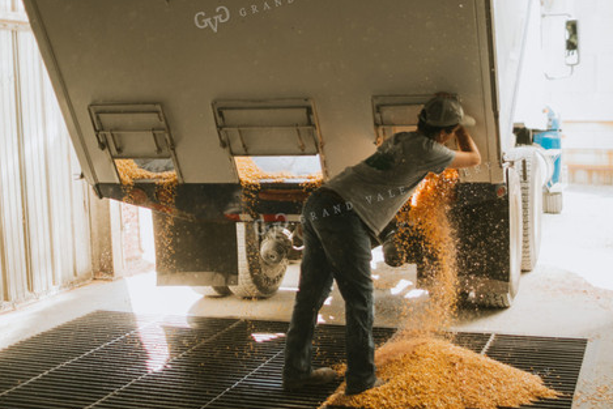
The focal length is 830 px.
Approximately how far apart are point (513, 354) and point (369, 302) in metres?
1.41

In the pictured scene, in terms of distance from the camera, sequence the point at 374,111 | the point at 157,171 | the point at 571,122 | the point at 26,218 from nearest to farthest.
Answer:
the point at 374,111
the point at 157,171
the point at 26,218
the point at 571,122

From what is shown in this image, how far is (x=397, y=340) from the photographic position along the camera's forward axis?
6116 millimetres

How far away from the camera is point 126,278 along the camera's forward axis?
29.3 ft

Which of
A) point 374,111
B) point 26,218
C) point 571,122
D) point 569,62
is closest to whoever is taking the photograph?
point 374,111

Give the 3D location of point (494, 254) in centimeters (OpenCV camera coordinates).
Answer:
(150, 40, 655)

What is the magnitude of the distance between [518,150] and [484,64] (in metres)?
3.23

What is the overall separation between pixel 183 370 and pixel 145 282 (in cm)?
306

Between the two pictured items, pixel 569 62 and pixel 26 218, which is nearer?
pixel 26 218

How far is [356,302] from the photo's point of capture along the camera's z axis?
487 centimetres

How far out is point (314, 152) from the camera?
17.0 ft

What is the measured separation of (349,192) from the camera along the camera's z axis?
476 cm

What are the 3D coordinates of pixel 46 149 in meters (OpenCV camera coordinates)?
(-2.49, -0.53, 8.15)

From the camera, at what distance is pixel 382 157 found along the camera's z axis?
472 cm

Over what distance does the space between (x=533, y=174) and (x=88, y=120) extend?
4455 mm

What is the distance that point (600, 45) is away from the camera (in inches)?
572

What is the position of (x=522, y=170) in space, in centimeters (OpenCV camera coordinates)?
(209, -33, 796)

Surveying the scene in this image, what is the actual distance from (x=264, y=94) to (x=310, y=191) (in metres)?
0.80

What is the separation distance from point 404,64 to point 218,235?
2638 millimetres

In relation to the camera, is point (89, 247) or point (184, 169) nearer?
point (184, 169)

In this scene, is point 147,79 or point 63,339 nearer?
point 147,79

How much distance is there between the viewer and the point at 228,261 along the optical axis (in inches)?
266

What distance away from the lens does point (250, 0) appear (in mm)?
4703
